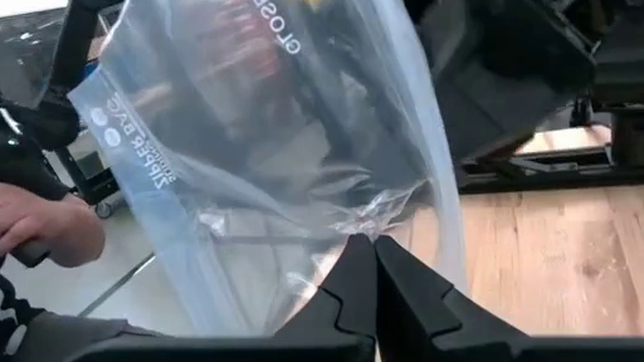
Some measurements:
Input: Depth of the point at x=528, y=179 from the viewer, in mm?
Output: 500 millimeters
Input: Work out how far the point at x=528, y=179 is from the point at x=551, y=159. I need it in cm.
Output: 5.4 centimeters
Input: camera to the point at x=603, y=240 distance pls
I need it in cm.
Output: 38.9 centimeters
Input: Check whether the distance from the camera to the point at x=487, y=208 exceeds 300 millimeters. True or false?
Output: true
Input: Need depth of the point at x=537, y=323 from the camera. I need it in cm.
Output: 33.0 centimeters
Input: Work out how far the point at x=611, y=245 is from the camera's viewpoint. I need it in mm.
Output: 381 millimeters
